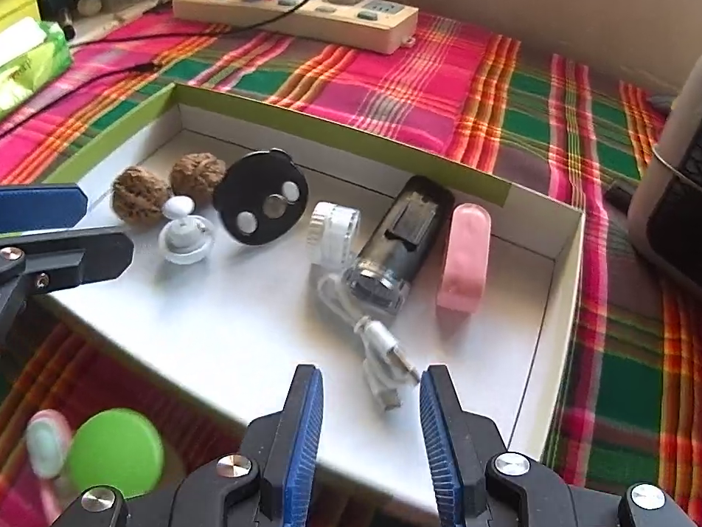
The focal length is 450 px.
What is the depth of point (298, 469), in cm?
7.9
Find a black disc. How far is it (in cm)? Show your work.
Pixel: (262, 198)
Endpoints: (221, 223), (300, 170)
Size in pixels = √((300 − 221)² + (223 − 170)²) = 95 px
Physical size ≈ 4.4 cm
Depth = focal length × physical size / size in pixels = 450 × 4.4 / 95 = 20.8 cm
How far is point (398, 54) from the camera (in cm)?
36.1
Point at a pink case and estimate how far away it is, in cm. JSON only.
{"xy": [464, 248], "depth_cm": 18.4}
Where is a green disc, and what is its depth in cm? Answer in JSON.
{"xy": [116, 452], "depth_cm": 11.4}
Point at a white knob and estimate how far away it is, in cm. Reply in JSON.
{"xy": [184, 234], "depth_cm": 18.4}
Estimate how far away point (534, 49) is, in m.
0.408
